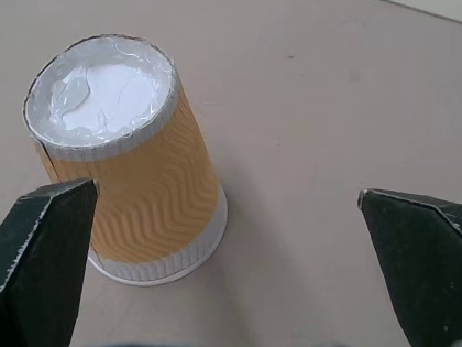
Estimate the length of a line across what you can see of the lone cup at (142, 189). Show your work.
True span ≈ 10.5 cm
Edge pixels: (77, 43), (181, 276)
Apparent span = √((181 - 77)² + (276 - 43)²) = 255 px
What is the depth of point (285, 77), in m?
0.263
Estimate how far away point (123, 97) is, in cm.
14.7
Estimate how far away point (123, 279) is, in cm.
18.9
